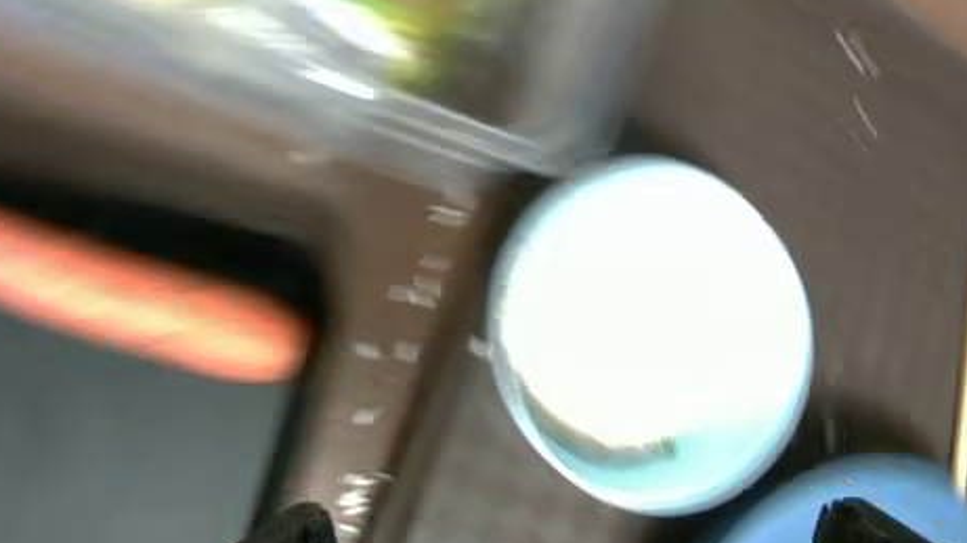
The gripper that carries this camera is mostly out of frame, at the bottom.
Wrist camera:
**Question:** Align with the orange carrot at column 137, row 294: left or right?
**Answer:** Left, I think.

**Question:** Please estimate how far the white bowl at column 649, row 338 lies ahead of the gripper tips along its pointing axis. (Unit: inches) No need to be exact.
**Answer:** Something like 6 inches.

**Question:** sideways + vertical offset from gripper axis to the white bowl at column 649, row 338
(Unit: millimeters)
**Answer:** The alignment correction needed for the white bowl at column 649, row 338 in gripper coordinates is 28 millimeters to the right and 62 millimeters down.

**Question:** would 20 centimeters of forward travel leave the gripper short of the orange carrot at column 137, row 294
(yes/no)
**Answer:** no

